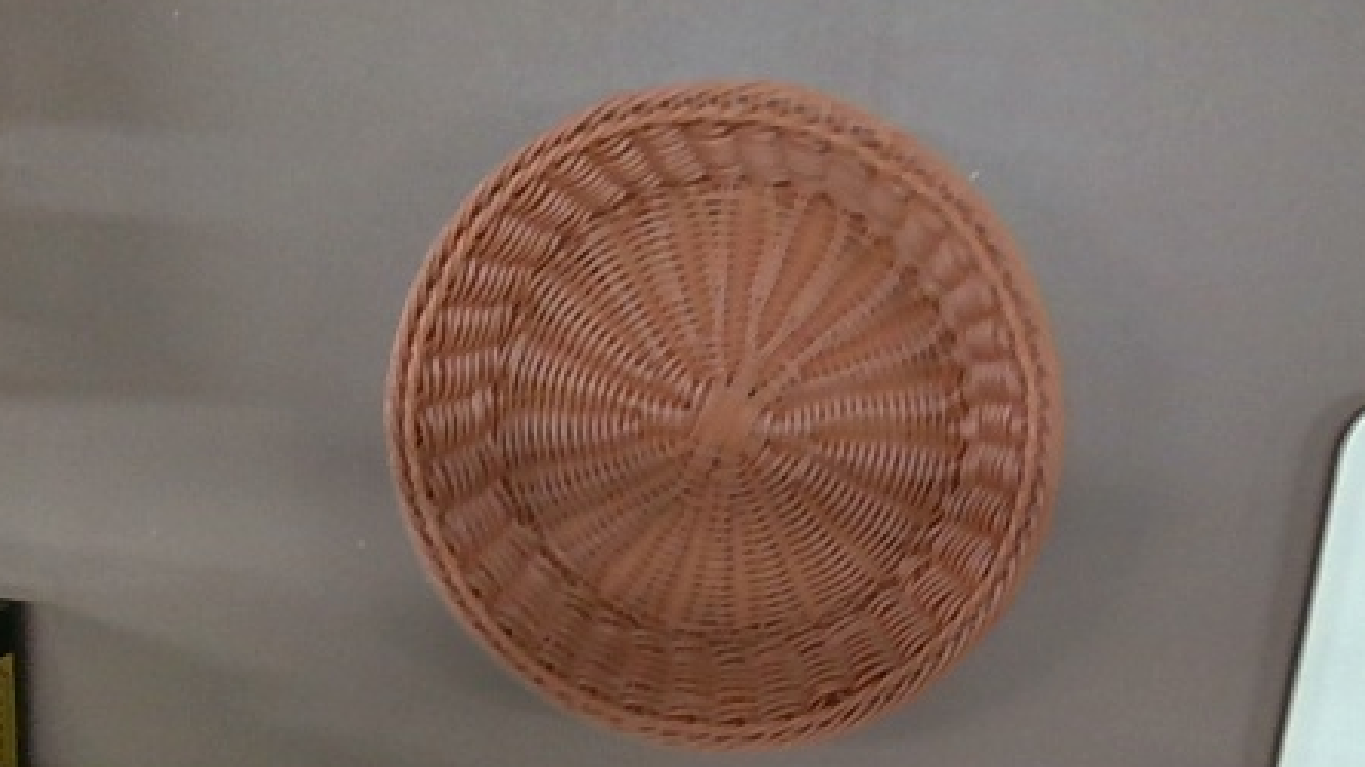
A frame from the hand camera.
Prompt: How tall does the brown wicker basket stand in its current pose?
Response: Roughly 60 mm.

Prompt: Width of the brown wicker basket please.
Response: Roughly 289 mm.

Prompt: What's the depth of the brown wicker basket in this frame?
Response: Roughly 556 mm.

